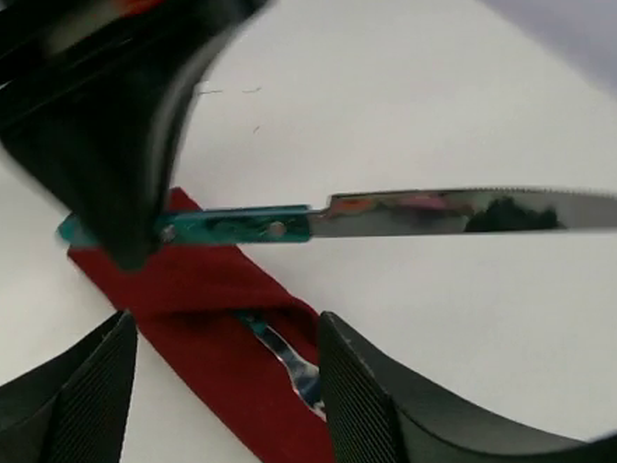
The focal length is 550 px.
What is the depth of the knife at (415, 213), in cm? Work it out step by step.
Physical size ≈ 1.4 cm
Edge pixels: (415, 190), (416, 235)
Size in the image = sqrt((416 - 415)^2 + (235 - 190)^2) = 45 px
Distance from the camera = focal length * physical size / size in the image = 550 * 1.4 / 45 = 17.1 cm
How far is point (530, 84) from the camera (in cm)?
55.9
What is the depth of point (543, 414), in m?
0.364
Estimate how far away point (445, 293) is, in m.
0.411
